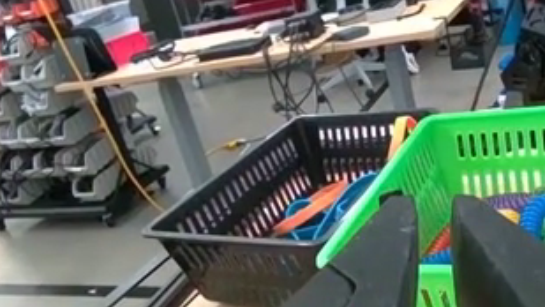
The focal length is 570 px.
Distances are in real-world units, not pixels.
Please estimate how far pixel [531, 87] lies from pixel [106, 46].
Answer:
Roughly 2.37 metres in a straight line.
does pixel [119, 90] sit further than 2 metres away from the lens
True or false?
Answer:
true
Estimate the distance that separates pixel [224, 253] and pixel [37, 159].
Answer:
The distance is about 3.09 metres.
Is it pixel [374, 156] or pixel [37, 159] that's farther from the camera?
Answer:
The more distant is pixel [37, 159].
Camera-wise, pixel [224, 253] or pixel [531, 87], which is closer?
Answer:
Looks like pixel [224, 253].
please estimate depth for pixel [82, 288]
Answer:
It's roughly 2.60 metres from the lens.
